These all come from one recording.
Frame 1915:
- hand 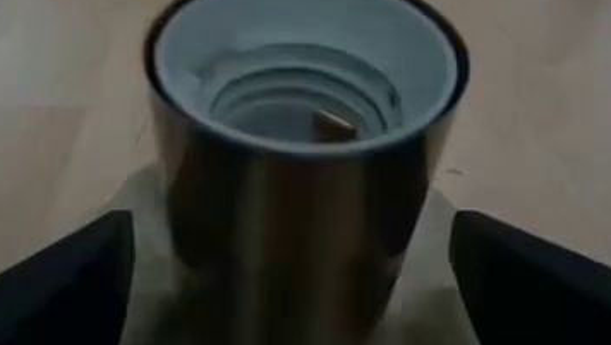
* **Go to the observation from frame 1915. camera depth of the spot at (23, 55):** 19.5 centimeters
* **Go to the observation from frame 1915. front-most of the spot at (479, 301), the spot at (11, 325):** the spot at (11, 325)
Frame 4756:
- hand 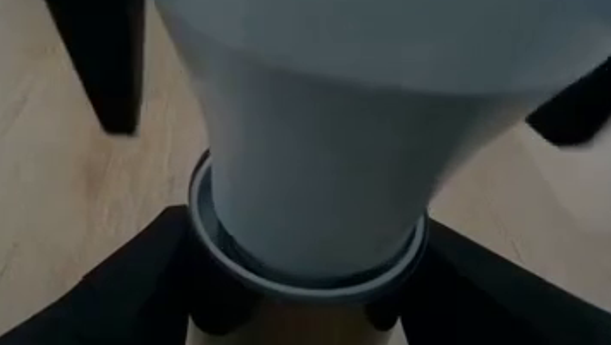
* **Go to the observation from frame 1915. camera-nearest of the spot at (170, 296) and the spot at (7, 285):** the spot at (7, 285)
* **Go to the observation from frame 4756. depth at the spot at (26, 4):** 29.5 centimeters
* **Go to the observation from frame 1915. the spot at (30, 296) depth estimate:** 6.7 centimeters
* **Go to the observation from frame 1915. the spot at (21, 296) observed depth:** 6.7 centimeters
